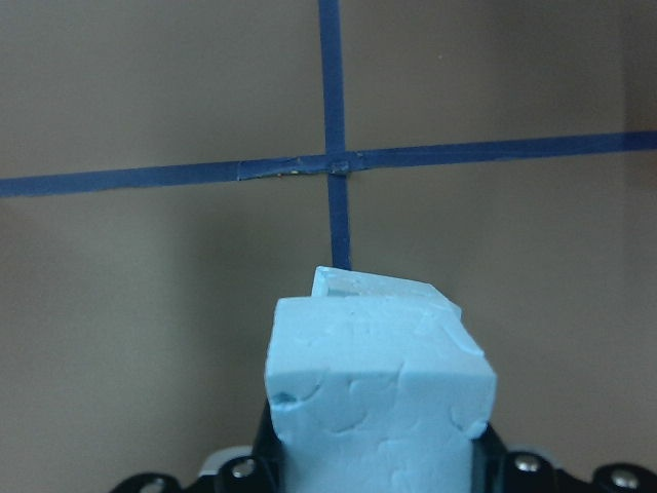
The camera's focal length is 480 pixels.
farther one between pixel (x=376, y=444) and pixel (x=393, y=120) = Pixel (x=393, y=120)
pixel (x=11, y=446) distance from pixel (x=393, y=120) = 26.7 centimetres
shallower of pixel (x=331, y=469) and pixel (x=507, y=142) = Pixel (x=331, y=469)
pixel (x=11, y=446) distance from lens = 25.5 centimetres
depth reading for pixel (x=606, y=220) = 25.0 centimetres
